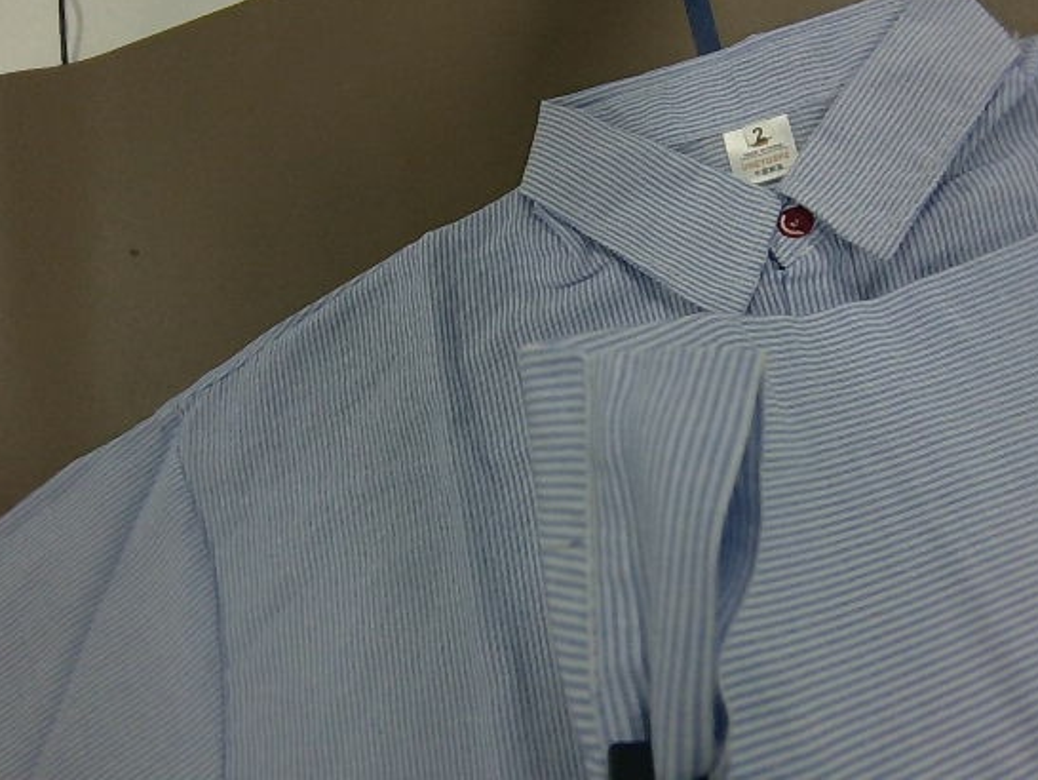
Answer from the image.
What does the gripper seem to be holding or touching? It seems to be holding a folded edge of striped fabric, near the bottom of the view.
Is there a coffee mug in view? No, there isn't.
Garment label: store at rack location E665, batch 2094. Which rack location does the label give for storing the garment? The label gives rack location E665.
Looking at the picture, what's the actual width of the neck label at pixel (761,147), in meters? 0.027 m
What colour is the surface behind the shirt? Brown.
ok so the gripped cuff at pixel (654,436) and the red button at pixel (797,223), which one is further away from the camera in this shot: The red button is deeper.
